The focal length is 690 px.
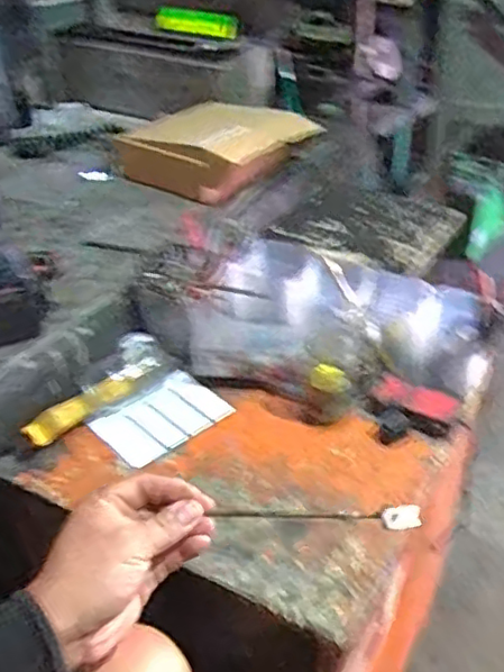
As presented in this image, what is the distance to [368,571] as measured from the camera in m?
0.661

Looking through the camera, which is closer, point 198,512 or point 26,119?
point 198,512

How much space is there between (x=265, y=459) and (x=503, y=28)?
0.959m

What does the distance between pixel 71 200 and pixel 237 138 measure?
0.301 meters

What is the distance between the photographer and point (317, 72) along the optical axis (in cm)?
160.1

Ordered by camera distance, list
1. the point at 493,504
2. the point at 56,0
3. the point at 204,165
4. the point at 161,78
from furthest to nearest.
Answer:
the point at 161,78
the point at 56,0
the point at 493,504
the point at 204,165

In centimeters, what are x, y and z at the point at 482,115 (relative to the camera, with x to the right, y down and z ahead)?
(46.2, -44.3, 134.6)

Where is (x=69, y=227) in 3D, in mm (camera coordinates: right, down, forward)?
(-297, -178, 1162)

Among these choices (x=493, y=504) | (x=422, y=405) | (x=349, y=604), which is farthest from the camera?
(x=493, y=504)

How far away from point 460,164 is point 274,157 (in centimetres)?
82.3

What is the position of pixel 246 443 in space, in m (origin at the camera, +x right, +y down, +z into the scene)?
(-0.005, 0.124, 0.811)

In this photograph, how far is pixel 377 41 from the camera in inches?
65.24

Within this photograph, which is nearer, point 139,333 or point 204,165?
point 139,333

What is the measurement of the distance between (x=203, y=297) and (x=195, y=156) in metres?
0.341

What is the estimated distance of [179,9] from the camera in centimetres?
160.9

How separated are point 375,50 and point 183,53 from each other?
0.470 meters

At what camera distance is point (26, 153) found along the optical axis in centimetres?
134.4

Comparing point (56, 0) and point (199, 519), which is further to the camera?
point (56, 0)

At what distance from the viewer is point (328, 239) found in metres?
1.158

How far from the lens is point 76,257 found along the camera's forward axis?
3.414ft

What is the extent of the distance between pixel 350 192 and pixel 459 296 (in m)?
0.536

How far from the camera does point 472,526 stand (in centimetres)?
127.1

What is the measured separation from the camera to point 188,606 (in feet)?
3.050
